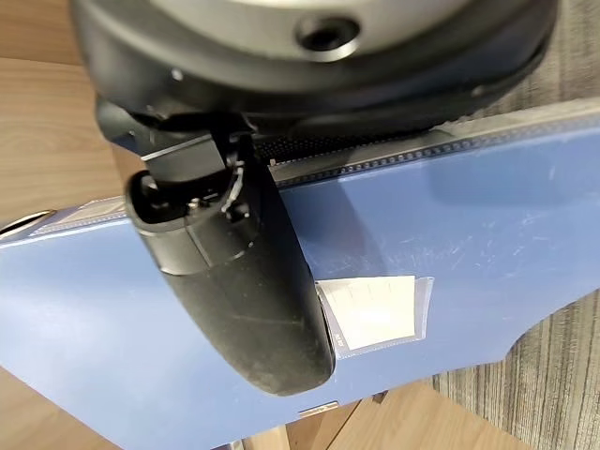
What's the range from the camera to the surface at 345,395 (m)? That's 0.209 metres.
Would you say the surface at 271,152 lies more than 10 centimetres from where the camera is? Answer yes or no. no
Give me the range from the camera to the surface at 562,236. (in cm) It's about 11.8 centimetres away.
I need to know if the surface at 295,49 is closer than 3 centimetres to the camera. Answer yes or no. no
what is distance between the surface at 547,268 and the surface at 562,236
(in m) ~0.019 metres
